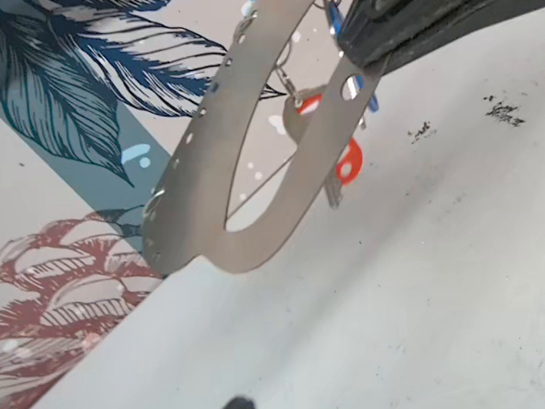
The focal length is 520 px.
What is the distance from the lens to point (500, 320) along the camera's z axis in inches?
13.69

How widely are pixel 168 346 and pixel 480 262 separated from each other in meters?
0.295

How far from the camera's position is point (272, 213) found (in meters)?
0.162

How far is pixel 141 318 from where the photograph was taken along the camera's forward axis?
0.592m

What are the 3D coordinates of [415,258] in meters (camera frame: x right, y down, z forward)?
(0.119, 0.042, 0.429)

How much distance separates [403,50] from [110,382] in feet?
1.572

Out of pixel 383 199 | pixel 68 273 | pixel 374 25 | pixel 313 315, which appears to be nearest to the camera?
pixel 374 25

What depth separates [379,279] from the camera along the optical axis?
17.29 inches

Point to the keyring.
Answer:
(205,165)

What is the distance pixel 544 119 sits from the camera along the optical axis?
440mm

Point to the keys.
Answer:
(348,159)

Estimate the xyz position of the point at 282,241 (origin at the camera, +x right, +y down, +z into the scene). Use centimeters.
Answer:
(0.4, 0.9, 15.9)

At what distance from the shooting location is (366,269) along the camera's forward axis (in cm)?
45.5

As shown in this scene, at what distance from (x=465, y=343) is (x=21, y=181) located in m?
0.432

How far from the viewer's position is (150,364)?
0.536m

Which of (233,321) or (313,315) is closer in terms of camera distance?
(313,315)

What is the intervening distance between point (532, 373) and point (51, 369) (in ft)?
1.600

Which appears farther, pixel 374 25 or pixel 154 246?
pixel 154 246

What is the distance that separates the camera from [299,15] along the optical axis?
186 millimetres
